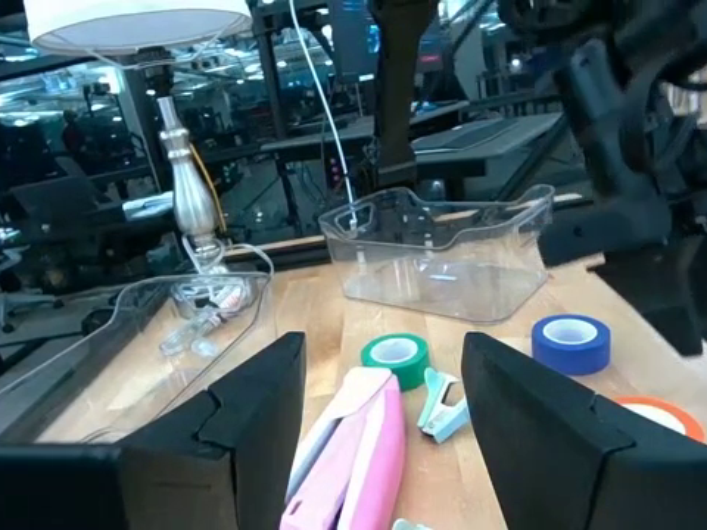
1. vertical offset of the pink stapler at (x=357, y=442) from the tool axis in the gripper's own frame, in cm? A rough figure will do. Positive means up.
-16
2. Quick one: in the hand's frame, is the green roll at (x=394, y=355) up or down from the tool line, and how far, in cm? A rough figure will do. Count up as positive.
-16
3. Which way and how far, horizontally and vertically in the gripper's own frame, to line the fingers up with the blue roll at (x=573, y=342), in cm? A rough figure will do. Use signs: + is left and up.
-18, -14
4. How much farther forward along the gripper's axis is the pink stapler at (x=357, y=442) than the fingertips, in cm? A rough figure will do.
16
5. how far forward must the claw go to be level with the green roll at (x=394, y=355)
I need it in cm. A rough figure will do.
28
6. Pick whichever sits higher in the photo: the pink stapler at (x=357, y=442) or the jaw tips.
the jaw tips
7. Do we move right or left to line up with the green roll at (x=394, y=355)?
right
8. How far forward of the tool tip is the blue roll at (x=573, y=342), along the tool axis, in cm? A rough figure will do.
26
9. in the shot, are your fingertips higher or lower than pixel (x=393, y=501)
higher
